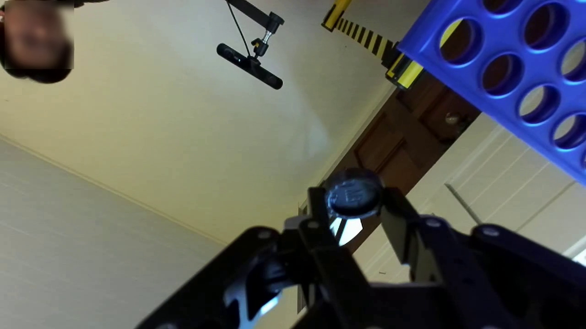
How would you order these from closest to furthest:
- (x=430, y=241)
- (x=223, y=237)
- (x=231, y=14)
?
(x=430, y=241) → (x=231, y=14) → (x=223, y=237)

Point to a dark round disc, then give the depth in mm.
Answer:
(354,194), 162 mm

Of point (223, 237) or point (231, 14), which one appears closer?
point (231, 14)

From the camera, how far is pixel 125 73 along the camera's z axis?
6.057ft

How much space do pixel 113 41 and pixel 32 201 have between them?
972mm

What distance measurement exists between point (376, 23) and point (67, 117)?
180.8 centimetres

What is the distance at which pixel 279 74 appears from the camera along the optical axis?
6.111ft

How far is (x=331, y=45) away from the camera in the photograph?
1797 millimetres

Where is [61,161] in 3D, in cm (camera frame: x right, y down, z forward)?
(-145.5, -3.1, 209.0)

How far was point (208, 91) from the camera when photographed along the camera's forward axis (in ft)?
6.226

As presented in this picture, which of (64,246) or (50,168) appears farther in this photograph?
(50,168)

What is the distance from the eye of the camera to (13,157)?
197.5cm

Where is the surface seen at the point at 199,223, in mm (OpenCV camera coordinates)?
(-657, 387, 2301)

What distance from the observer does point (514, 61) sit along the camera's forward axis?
8.00 inches

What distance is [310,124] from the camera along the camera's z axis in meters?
1.997

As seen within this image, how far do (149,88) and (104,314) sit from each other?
3.864 feet

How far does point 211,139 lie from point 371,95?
0.977m

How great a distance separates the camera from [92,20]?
1729 mm
